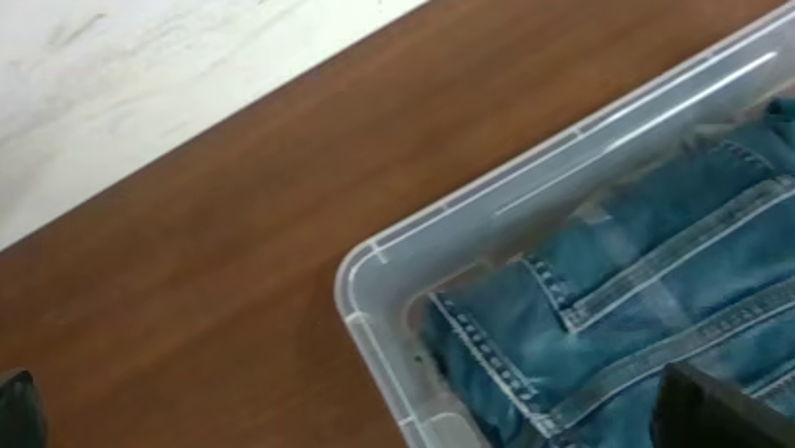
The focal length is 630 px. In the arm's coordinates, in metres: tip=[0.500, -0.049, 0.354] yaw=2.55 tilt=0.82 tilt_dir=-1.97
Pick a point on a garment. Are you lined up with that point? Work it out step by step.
Garment: pixel (728, 266)
Spot straight below the gripper: (445, 405)
Offset right in the image ~ 0.150 m
Offset up in the image ~ 0.068 m
Image right, in the arm's axes = (cos(yaw), sin(yaw)) = (cos(2.55), sin(2.55)) = (-0.830, 0.558)
Image up, in the arm's axes = (-sin(yaw), cos(yaw)) = (-0.558, -0.830)
Move = offset right * image right + offset up * image up = 0.150 * (-0.830, 0.558) + 0.068 * (-0.558, -0.830) = (-0.162, 0.027) m
Target = tip + move = (0.500, -0.049) + (-0.162, 0.027) = (0.338, -0.022) m
Length of the move = sqrt((-0.162)**2 + 0.027**2) = 0.164 m
Lined up (within 0.02 m)? 0.164 >= 0.02, so no
